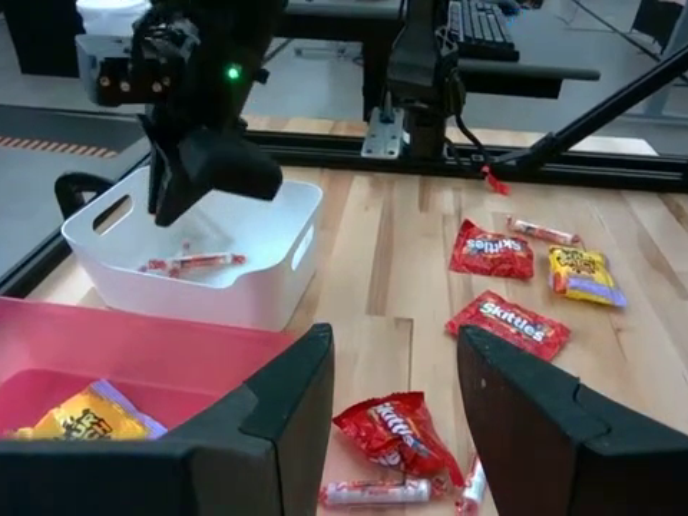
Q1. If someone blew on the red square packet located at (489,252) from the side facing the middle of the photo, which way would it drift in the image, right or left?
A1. right

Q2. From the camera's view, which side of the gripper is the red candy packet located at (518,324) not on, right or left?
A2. left

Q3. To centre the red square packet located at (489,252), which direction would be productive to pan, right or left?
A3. right

